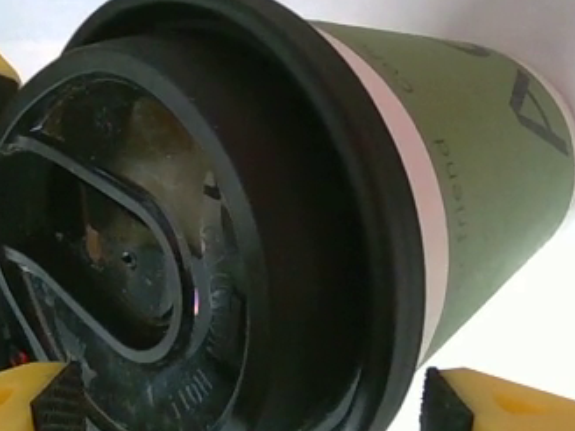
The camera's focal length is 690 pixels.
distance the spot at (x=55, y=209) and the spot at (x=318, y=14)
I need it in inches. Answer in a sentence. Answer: Measured in 3D, the distance from the spot at (x=55, y=209) to the spot at (x=318, y=14) is 5.2 inches.
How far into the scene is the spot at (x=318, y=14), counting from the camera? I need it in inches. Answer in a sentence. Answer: The spot at (x=318, y=14) sits 9.0 inches from the camera.
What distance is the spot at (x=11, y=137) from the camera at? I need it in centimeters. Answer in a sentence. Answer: The camera is separated from the spot at (x=11, y=137) by 11.8 centimeters.
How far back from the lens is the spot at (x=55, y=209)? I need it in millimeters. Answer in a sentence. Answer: The distance from the camera to the spot at (x=55, y=209) is 129 millimeters.
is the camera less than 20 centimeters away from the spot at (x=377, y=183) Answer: yep
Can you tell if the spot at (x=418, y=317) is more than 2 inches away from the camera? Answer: yep
